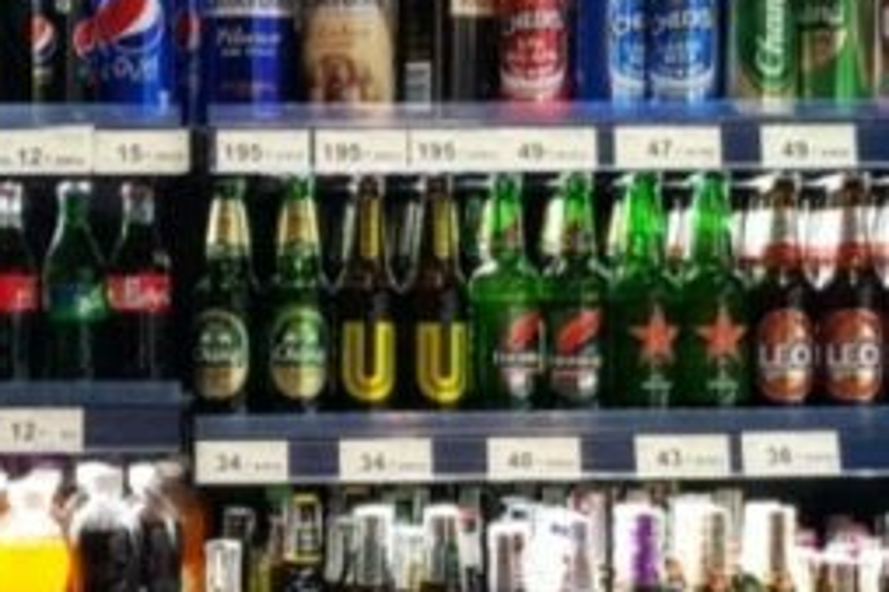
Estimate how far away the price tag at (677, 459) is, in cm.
323.0
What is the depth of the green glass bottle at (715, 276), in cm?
343.4
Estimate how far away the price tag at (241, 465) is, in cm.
321.7
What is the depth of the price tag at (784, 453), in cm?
323.8
